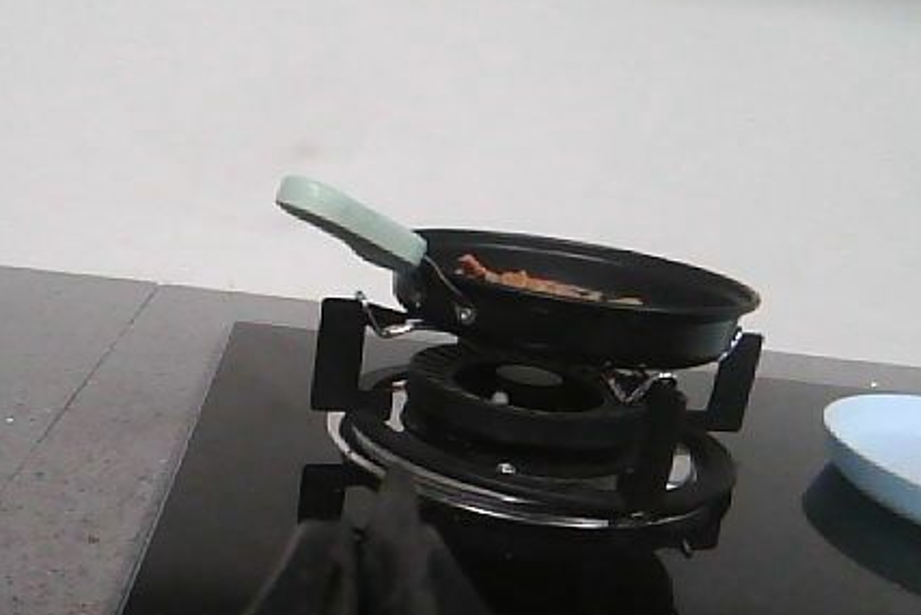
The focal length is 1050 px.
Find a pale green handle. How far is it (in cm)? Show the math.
Position in the image: (352, 223)
Edge pixels: (278, 185), (419, 261)
Span in the image = sqrt((419 - 278)**2 + (261 - 185)**2) = 160 px
Actual span ~ 6.1 cm
Distance from the camera = focal length * actual span / span in the image = 1050 * 6.1 / 160 = 40.0 cm
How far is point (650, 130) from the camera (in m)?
0.718
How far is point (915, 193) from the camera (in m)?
0.737
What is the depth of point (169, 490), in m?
0.402
